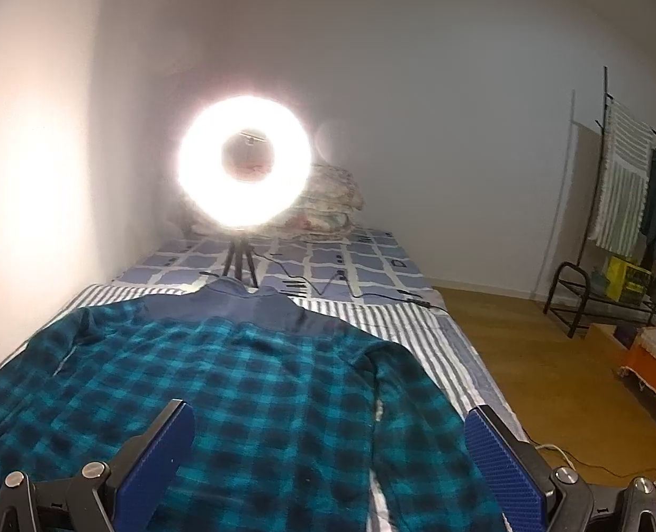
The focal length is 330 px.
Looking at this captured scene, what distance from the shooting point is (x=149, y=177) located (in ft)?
3.447

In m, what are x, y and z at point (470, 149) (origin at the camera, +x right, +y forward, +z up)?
(0.834, 1.735, 0.705)

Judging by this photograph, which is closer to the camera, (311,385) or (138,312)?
(311,385)

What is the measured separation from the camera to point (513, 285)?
199.6 centimetres

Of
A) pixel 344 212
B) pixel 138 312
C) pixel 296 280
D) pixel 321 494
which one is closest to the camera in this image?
pixel 321 494

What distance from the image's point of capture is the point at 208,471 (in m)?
0.300

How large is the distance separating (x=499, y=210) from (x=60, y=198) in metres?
2.147

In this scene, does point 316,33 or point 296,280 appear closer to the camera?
point 296,280

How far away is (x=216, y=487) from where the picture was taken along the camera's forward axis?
0.920ft

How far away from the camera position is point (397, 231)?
1.872 meters

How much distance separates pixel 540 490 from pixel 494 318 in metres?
1.712

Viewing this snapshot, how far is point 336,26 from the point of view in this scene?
1.458 m

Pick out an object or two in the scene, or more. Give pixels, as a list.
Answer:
- clothes rack (643, 216)

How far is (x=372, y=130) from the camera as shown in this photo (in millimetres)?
1689

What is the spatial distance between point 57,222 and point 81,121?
0.918 ft

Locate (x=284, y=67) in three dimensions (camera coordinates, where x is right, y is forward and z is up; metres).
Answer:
(-0.232, 1.541, 1.083)

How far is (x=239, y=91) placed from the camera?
5.137 ft

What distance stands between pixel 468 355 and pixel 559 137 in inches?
76.76
